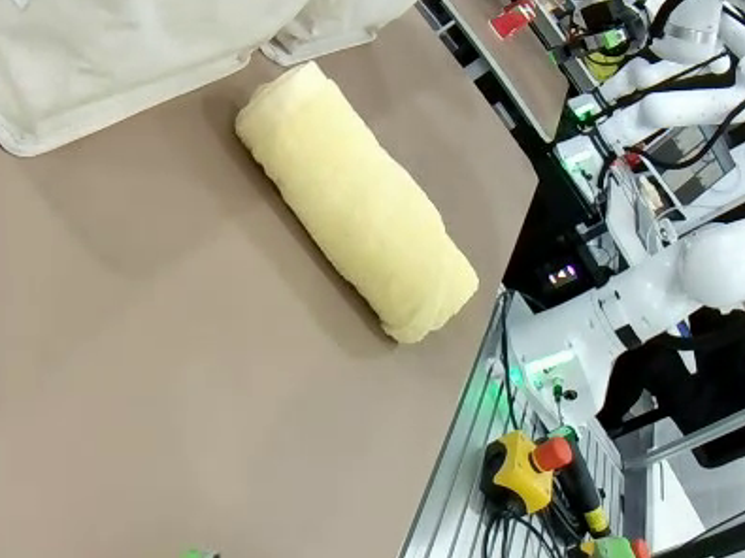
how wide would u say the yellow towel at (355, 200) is 3.2 inches
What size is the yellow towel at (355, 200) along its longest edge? 8.3 inches
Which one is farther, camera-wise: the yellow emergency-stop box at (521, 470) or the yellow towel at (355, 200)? The yellow emergency-stop box
